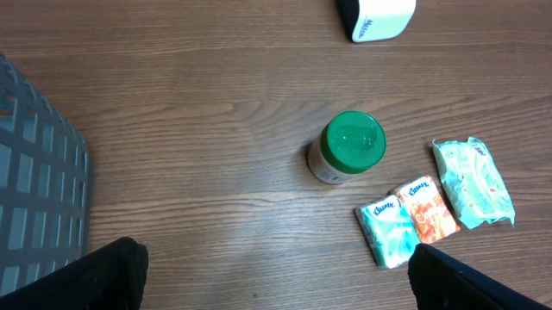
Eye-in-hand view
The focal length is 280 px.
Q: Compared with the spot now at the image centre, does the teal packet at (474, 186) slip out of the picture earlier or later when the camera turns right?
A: Later
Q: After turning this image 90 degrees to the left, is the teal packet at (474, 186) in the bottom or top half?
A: Top
